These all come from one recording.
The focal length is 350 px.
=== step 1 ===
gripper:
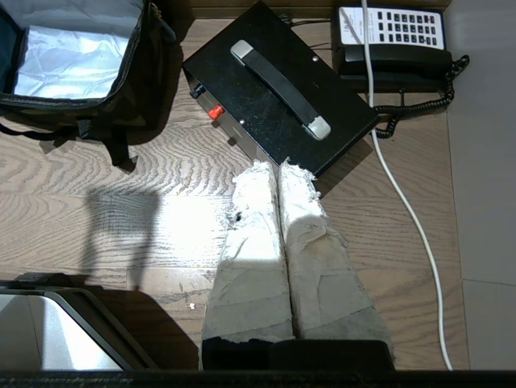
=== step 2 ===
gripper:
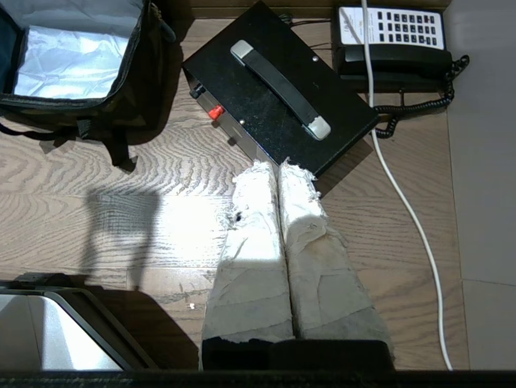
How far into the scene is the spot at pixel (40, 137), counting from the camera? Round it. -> 62 cm from the camera.
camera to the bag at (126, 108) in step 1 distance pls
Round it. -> The depth is 55 cm.
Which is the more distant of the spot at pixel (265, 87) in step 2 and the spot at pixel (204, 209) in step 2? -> The spot at pixel (204, 209) in step 2, by depth.
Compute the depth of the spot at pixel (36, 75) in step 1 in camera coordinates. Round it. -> It's roughly 68 cm from the lens.
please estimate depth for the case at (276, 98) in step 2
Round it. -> Depth: 53 cm.
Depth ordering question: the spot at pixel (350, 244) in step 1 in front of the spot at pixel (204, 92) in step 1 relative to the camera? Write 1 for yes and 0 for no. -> 0
